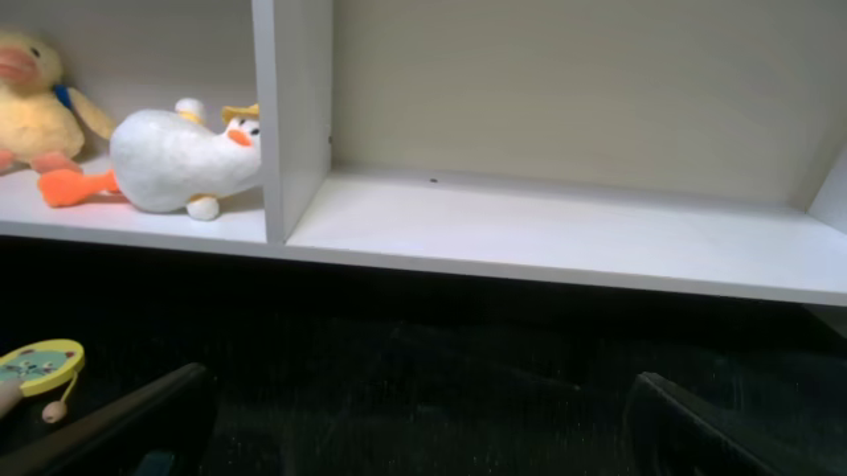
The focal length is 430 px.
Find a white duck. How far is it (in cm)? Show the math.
Pixel: (183, 167)
Endpoints: (147, 211), (155, 110)
Apparent span = √((155 - 147)² + (211 - 110)²) = 101 px
Real span ≈ 7.4 cm
Depth = focal length · real span / apparent span = 430 · 7.4 / 101 = 31.5 cm
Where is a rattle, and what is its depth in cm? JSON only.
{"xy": [43, 365], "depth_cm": 28.4}
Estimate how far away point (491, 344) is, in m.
0.373
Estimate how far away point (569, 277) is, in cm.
31.9
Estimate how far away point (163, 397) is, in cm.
7.9
